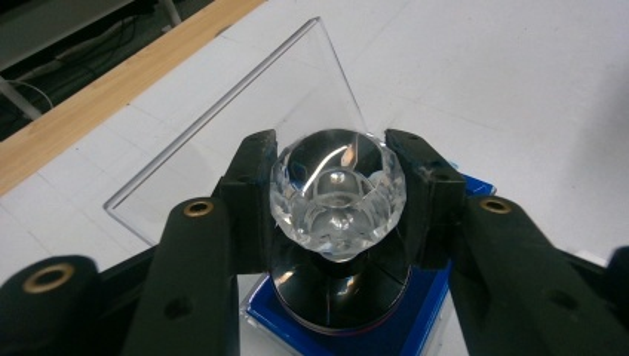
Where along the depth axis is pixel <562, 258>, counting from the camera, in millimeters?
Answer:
61
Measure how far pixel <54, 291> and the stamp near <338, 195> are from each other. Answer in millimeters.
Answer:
63
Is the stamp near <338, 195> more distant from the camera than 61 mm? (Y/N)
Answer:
Y.
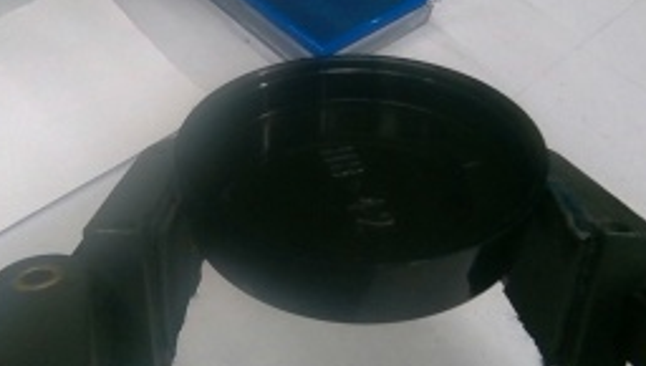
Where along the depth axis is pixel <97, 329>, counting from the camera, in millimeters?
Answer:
63
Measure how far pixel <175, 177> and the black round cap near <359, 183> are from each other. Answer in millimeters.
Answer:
40
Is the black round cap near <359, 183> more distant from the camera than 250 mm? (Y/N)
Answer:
N.
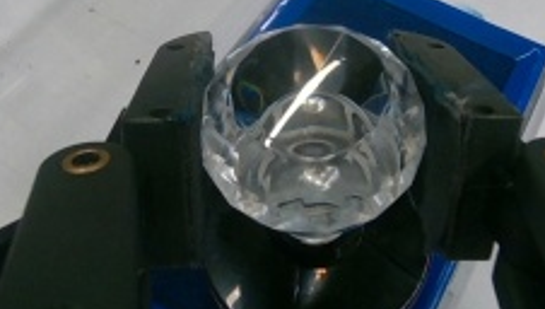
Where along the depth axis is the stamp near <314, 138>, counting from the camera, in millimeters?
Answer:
85
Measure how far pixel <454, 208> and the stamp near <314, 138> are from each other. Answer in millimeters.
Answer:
25
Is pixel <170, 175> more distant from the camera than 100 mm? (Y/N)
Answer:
N.
